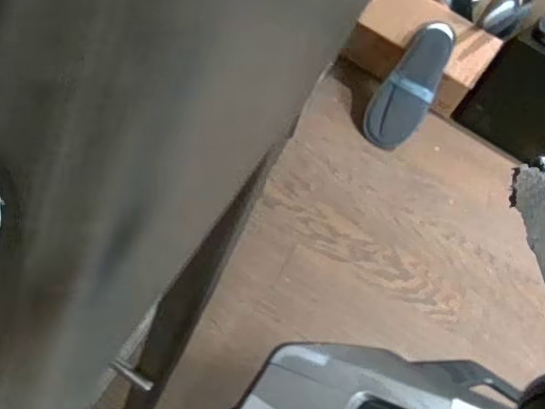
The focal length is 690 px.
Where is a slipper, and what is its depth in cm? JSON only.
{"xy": [402, 101], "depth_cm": 142.8}
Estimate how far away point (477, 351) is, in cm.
114.8
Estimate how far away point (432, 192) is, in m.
1.40
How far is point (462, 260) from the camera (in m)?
1.29
